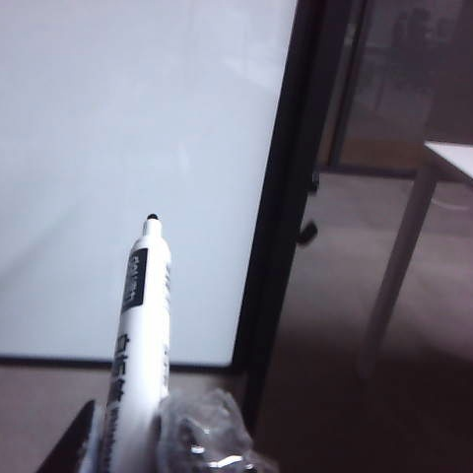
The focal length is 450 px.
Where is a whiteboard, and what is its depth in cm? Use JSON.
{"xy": [27, 127], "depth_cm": 38.1}
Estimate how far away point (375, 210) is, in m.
2.581
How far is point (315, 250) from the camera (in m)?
2.100
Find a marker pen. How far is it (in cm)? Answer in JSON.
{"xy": [138, 388], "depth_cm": 9.8}
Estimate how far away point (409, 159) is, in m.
3.031
